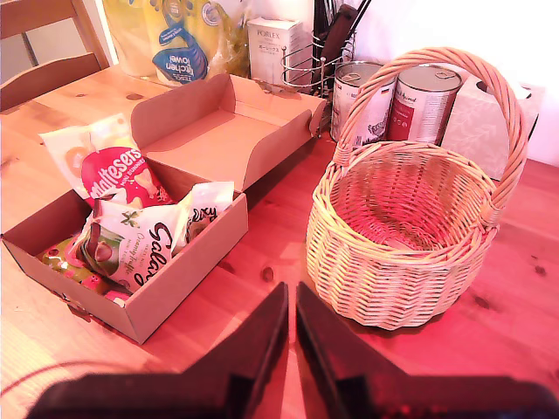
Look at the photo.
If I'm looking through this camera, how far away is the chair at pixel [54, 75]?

932 millimeters.

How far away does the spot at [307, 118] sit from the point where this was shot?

597 millimeters.

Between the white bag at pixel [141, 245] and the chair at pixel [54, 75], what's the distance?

725 millimeters.

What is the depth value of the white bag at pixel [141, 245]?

431 millimeters.

